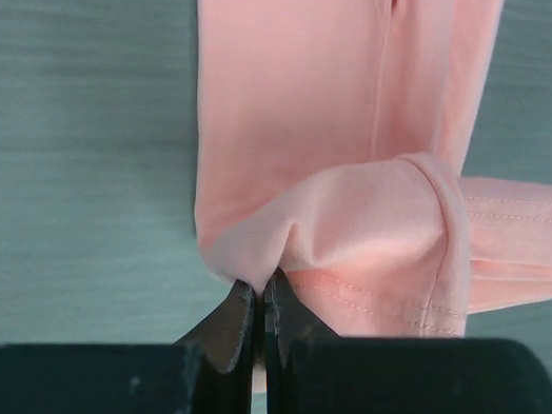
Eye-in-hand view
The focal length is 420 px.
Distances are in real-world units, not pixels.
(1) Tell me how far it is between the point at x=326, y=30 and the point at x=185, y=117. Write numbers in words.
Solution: four inches
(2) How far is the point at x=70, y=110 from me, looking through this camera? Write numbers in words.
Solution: nine inches
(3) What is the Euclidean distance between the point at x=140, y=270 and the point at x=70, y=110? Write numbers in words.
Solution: four inches
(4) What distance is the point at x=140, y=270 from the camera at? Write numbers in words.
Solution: ten inches
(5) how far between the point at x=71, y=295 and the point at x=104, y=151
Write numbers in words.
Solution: four inches
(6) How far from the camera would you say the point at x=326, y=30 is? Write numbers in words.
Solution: ten inches
